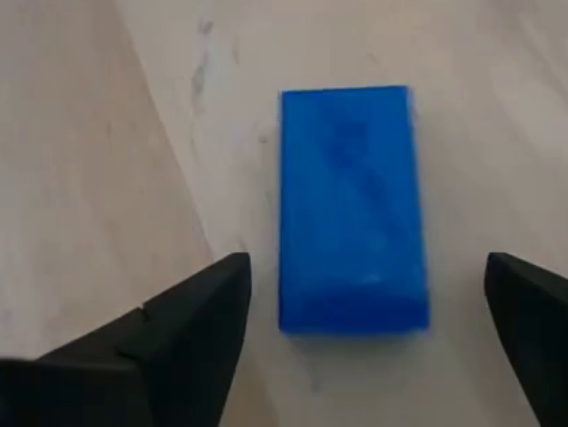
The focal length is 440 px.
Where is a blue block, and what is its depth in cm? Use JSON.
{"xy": [350, 206], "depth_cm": 10.6}
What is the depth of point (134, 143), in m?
0.131
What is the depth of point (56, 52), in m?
0.142
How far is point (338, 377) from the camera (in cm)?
11.0
